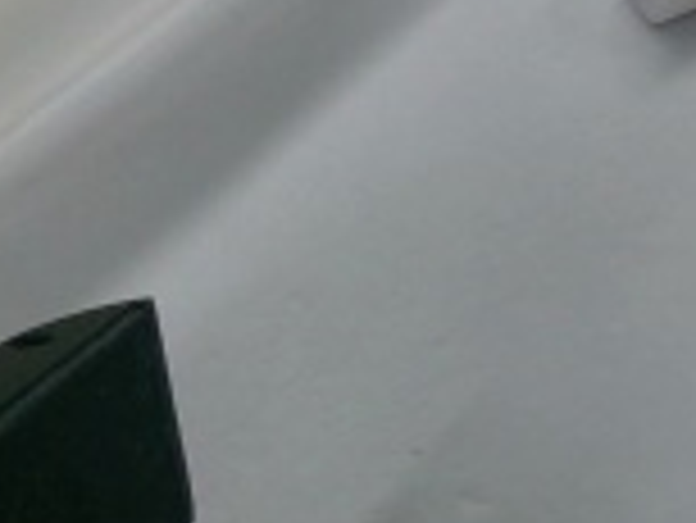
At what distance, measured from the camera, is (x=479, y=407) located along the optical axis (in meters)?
0.12

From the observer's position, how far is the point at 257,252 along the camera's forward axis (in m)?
0.15

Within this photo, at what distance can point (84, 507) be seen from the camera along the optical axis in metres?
0.08

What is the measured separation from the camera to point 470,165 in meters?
0.14

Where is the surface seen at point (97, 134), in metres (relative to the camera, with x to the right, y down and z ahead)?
(-0.037, -0.019, 0.171)

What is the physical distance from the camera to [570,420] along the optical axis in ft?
0.39

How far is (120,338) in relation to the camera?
89 mm

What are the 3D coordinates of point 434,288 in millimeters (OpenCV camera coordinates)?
(12, 4, 135)

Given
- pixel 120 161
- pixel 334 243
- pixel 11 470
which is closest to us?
pixel 11 470

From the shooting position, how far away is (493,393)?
12.3cm

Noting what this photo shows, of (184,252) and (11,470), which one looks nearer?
(11,470)

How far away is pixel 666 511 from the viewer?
0.352ft

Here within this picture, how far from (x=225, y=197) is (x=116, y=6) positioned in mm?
43

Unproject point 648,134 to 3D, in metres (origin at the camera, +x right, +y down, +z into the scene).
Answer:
(0.042, -0.018, 0.136)

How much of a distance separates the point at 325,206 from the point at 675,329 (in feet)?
0.18

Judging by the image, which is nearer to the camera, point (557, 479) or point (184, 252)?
point (557, 479)

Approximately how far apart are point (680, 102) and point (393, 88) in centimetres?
4.4

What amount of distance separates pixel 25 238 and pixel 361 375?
61 mm

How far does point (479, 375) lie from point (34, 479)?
0.06 metres

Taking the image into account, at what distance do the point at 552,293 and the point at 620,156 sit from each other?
0.076 ft

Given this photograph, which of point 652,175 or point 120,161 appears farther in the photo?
point 120,161

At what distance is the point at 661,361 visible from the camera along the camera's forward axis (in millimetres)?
117

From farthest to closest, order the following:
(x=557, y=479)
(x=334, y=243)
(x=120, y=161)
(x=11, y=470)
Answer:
(x=120, y=161)
(x=334, y=243)
(x=557, y=479)
(x=11, y=470)
